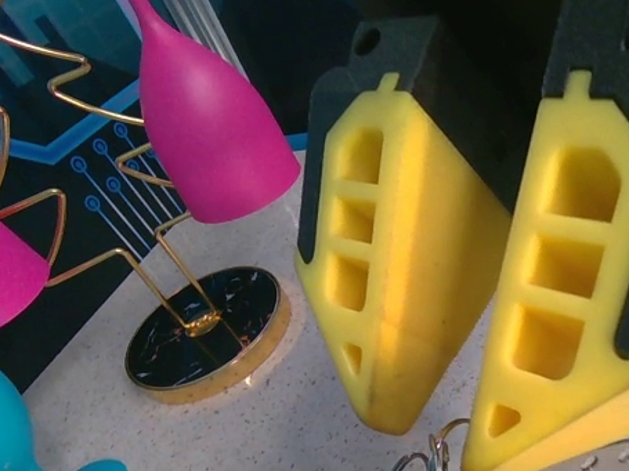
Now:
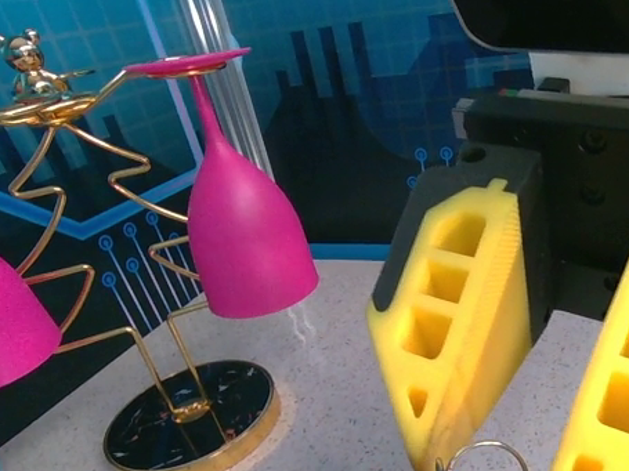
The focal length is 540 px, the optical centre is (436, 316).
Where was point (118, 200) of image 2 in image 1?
[78, 116]
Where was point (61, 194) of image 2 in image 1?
[1, 113]
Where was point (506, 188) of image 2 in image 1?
moved
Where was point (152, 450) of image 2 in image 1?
[173, 367]
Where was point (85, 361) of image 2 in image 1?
[89, 289]
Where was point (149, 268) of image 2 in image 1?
[132, 185]
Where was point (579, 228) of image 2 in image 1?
moved
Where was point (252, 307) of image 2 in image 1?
[233, 207]
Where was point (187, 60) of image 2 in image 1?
out of view
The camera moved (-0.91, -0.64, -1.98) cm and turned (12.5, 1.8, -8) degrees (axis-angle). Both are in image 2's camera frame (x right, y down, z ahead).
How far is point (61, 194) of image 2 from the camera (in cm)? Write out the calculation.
Same point in image 1: (1, 113)
Lens distortion: small
Corrected for the turn = (1, 113) rotated by (-12.5, -1.8, 8) degrees = (26, 180)
Parallax in x = 26 - 61 = -35 px
Pixels from centre = 26 - 436 = -410 px
Depth = (focal length · move right - pixels from centre · move ahead) / parallax = (540 · (-0.91) - (-410) · (-1.98)) / (-35) = (-491.4 - 811.8) / (-35) = -1303.2 / (-35) = 37.2 cm
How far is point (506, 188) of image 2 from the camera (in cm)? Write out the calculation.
Same point in image 1: it moved, so can't triangulate
Estimated depth ≈ 12.1 cm
